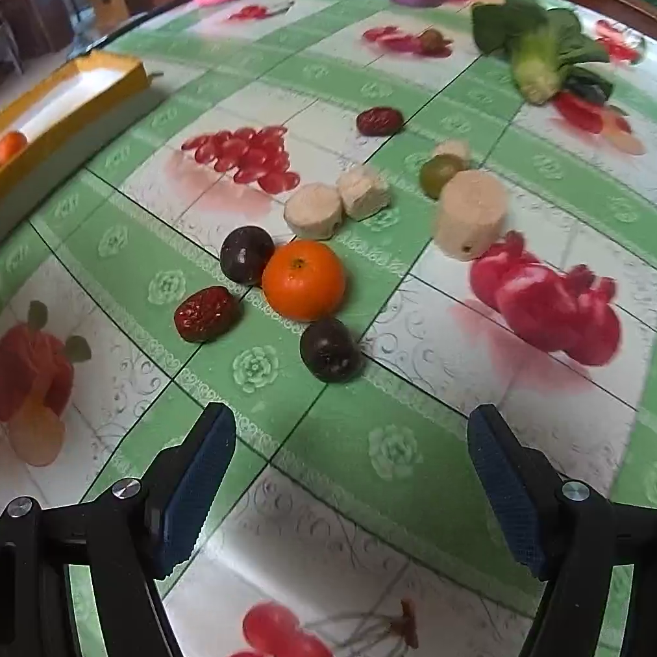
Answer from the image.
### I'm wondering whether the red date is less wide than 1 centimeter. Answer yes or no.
no

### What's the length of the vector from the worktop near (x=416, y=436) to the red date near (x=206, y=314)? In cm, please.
10.0 centimeters

